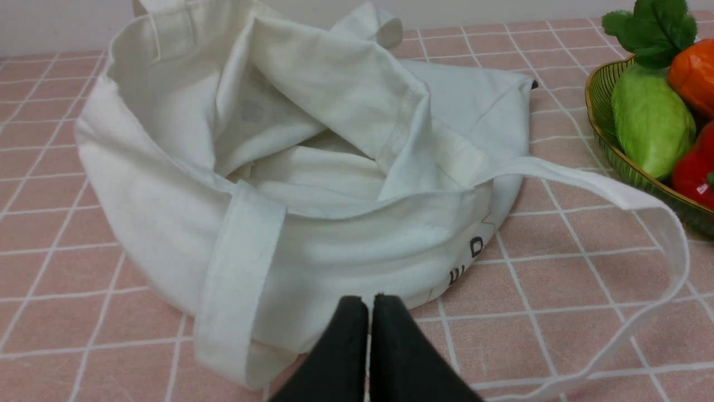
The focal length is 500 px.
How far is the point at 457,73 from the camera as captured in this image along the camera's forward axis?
403 millimetres

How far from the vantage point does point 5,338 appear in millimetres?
272

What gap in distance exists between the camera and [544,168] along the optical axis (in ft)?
0.814

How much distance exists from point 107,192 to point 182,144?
45 millimetres

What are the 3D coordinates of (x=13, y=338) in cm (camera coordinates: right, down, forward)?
(-18.6, 7.1, 27.2)

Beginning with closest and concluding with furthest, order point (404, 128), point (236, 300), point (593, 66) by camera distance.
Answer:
point (236, 300) < point (404, 128) < point (593, 66)

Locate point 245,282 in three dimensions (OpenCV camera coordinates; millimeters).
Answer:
(-46, 31, 205)

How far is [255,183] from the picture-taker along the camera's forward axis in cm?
35.0

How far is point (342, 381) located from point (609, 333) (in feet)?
0.799

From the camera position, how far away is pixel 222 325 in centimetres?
20.1

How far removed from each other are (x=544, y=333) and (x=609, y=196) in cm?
8.5

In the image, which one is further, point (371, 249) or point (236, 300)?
point (371, 249)

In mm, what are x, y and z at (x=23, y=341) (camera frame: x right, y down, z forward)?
(-180, 72, 271)

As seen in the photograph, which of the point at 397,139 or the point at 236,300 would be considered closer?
the point at 236,300

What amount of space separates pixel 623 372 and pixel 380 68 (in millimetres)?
214

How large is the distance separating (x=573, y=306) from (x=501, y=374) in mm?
66

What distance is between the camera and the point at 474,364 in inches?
10.20

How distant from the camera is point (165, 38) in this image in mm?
280

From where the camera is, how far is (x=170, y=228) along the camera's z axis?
0.775ft

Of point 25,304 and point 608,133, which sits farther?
point 608,133

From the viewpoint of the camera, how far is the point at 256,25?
0.301 meters

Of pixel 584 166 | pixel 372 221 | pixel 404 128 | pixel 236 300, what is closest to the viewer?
pixel 236 300

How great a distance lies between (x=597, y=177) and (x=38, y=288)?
0.313m
